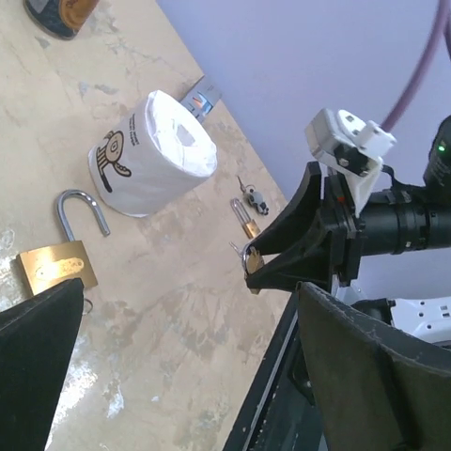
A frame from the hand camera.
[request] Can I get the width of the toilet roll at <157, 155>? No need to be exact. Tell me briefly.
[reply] That'd be about 15cm.
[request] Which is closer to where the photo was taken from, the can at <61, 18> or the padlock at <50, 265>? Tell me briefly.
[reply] The padlock is in front.
